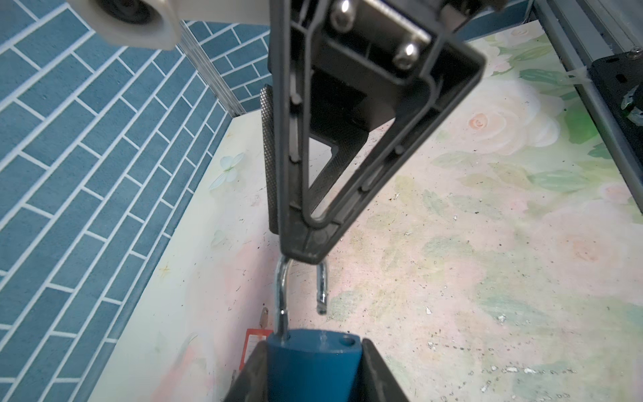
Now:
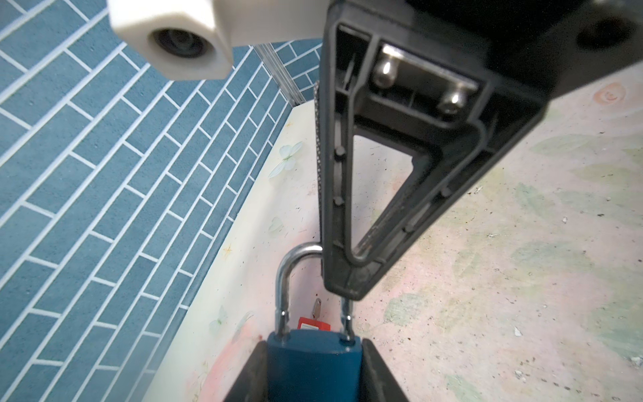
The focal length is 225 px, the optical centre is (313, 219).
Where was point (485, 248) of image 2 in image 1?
[404, 245]
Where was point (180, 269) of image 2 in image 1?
[104, 298]
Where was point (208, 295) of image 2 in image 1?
[141, 322]
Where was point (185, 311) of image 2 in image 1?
[113, 345]
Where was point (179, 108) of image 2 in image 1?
[96, 114]
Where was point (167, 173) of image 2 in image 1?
[83, 188]
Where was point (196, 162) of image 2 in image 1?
[121, 175]
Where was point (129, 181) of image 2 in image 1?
[29, 199]
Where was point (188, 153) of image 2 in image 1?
[111, 165]
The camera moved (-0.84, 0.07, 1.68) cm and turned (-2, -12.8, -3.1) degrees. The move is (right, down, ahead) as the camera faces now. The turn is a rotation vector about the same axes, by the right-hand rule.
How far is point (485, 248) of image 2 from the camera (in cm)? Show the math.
In image 1: (404, 245)
Lens distortion: small
Without the rotation = (404, 245) rotated by (2, 12.8, 3.1) degrees = (467, 247)
Disparity in x = 467 - 485 = -18 px
Pixels from centre = 467 - 313 = 154 px
Depth = (focal length * move right - pixels from centre * move ahead) / disparity = (225 * (-0.84) - 154 * 1.68) / (-18) = (-189 - 258.72) / (-18) = -447.72 / (-18) = 24.9 cm
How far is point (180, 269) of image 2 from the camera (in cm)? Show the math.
In image 1: (104, 298)
Lens distortion: small, but non-square pixels can throw off triangulation
Estimated depth ~ 50.1 cm
